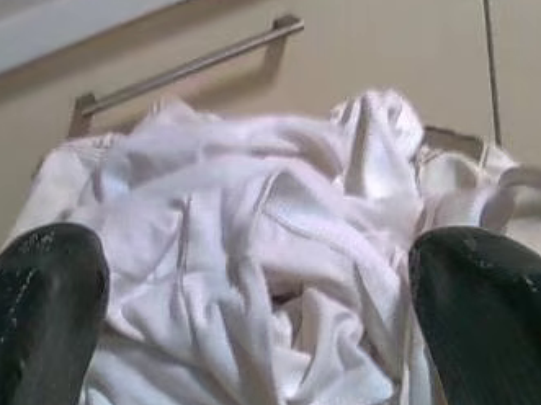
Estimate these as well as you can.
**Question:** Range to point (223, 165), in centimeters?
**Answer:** 26.8cm.

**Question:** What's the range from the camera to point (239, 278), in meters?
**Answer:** 0.232m.

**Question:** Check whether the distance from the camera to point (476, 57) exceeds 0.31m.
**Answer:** Yes.

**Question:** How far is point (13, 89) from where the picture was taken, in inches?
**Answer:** 19.6in.

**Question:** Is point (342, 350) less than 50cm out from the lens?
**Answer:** Yes.

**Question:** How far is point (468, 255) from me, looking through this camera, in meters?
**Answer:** 0.087m.

